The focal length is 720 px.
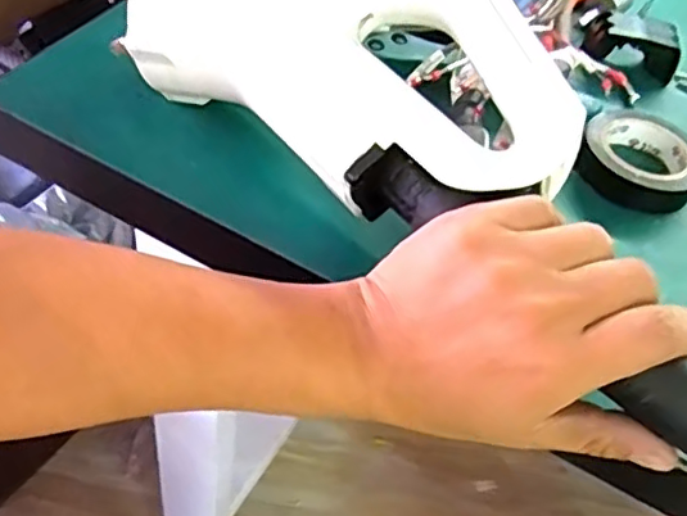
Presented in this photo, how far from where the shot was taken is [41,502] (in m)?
1.05

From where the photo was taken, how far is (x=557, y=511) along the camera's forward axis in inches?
47.26

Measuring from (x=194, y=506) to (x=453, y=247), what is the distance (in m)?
0.66

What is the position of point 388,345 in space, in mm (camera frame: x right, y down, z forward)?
(17, 35, 284)

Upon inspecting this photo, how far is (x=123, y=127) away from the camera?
397mm

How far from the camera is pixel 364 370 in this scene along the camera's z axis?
0.28m

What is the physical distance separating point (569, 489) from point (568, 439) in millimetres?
1000

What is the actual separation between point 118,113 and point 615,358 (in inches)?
11.19

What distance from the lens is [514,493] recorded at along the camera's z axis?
4.006 ft

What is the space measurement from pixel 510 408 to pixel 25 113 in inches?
11.55

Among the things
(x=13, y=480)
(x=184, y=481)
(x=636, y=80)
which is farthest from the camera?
(x=13, y=480)

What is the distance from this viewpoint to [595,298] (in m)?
0.26

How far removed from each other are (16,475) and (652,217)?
946mm

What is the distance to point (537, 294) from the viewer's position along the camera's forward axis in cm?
26.3

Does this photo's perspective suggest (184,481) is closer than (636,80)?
No

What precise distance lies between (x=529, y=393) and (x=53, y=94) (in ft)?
0.98

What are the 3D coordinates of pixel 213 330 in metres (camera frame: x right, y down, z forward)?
(-0.050, 0.028, 0.272)

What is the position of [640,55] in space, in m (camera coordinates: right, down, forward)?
(0.201, -0.137, 0.511)

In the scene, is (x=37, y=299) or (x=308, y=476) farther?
(x=308, y=476)

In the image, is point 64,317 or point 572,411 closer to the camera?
point 64,317

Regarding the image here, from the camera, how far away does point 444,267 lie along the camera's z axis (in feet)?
0.90

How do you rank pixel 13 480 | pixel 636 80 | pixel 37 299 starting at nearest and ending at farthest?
pixel 37 299
pixel 636 80
pixel 13 480

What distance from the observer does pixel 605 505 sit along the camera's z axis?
117.5 centimetres
